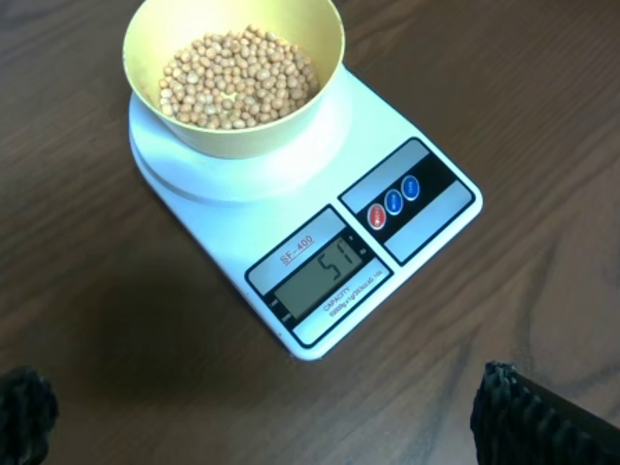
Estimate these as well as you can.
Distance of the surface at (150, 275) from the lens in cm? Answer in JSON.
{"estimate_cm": 27.0}
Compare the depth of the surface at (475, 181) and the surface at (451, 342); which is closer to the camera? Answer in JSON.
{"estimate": "surface at (451, 342)"}
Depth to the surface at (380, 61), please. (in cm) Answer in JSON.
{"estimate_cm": 34.5}
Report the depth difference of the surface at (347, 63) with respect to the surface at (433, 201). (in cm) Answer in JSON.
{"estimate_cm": 6.3}
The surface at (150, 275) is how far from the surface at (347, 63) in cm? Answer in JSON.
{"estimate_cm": 21.2}
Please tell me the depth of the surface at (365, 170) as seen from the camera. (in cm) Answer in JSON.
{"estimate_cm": 28.1}
